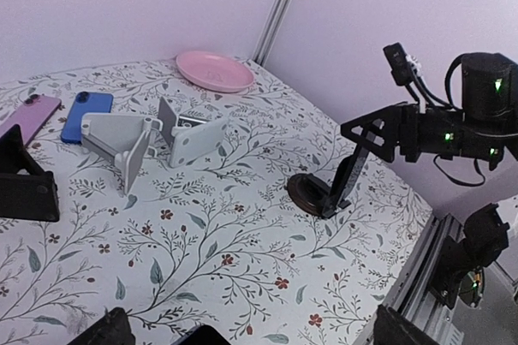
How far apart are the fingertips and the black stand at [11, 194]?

The gap is 30.3 cm.

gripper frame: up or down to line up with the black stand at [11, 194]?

Go down.

